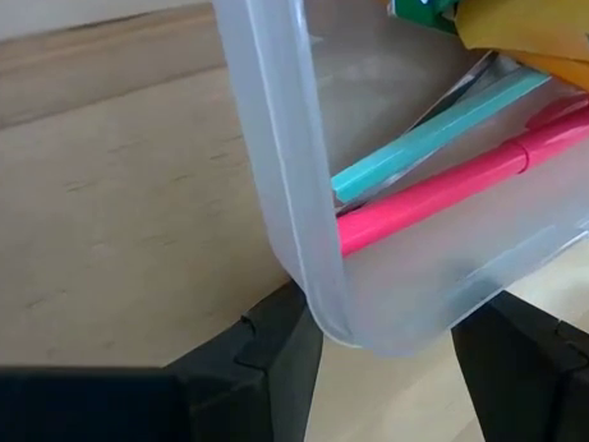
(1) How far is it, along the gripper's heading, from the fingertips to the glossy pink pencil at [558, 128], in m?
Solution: 0.021 m
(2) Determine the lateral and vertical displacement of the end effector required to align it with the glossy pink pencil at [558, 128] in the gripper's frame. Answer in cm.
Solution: right: 4.7 cm, up: 3.9 cm
